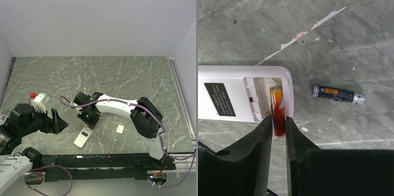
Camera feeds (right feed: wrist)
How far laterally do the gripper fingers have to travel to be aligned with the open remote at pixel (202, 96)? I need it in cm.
6.4 centimetres left
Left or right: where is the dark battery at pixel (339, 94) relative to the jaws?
right
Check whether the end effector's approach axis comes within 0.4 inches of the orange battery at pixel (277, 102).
no
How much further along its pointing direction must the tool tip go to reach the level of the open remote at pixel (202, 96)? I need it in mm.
15 millimetres
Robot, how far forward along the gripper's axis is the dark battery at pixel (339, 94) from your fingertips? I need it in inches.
0.4 inches
